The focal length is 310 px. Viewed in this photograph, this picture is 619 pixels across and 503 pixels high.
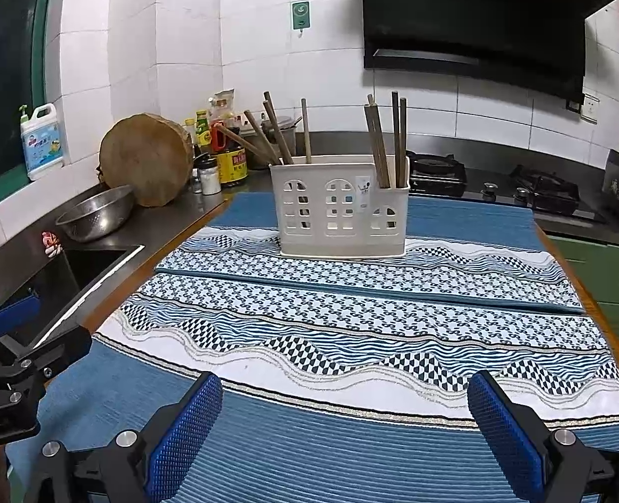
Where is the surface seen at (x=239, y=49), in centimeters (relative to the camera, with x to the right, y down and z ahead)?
(-32.9, -89.2, 112.9)

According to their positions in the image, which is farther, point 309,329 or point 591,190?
point 591,190

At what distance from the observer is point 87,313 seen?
42.6 centimetres

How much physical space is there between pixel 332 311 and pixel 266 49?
1218mm

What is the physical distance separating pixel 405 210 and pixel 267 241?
0.789 feet

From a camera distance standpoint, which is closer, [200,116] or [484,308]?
[484,308]

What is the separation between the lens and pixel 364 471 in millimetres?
185

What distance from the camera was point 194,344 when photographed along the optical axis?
0.325 metres

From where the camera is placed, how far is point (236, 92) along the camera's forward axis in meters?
1.229

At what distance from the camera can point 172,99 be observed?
93.0cm

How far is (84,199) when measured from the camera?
861mm

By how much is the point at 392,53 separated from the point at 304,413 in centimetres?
118.4

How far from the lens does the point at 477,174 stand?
1005 mm

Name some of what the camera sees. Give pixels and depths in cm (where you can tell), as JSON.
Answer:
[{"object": "white plastic utensil holder", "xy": [341, 208], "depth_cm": 42.3}, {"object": "gas stove", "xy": [494, 182]}]

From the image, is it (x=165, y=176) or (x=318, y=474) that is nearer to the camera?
(x=318, y=474)

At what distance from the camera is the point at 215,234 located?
59.1cm

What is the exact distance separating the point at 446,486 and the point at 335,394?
0.127m

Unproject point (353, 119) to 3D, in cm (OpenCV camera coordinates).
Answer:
(16.7, -54.1, 116.9)
